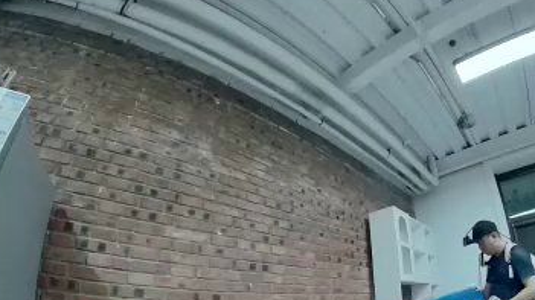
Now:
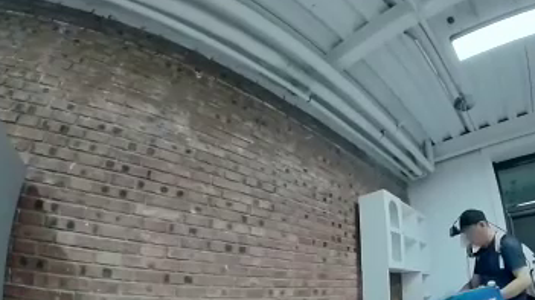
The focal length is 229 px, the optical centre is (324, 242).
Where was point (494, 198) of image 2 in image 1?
[497, 208]
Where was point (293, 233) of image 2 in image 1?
[310, 251]
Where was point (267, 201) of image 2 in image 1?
[286, 221]
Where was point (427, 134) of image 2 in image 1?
[431, 150]
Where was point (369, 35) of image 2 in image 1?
[377, 61]
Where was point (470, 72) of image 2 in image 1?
[471, 92]
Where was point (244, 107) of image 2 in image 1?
[261, 131]
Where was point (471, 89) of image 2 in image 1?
[473, 107]
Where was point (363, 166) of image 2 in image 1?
[371, 183]
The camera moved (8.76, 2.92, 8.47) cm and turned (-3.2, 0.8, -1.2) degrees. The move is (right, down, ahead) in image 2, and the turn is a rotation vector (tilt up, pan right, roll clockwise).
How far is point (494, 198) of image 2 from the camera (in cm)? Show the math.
Match in image 1: (497, 208)
Lens distortion: too large to triangulate
Depth by eye ≈ 227.9 cm
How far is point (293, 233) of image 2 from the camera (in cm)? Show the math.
Match in image 1: (310, 251)
Lens distortion: small
With the camera's turn undone = (310, 251) rotated by (3.2, -0.8, 1.2) degrees = (307, 238)
Shift in x = 307 - 293 = 14 px
Pixels from centre = 307 - 324 = -17 px
Depth = (focal length · move right - pixels from centre · move ahead) / shift = (229 · 8.76 - (-17) · 8.47) / 14 = (2006.04 - (-143.99)) / 14 = 2150.03 / 14 = 153.6 cm
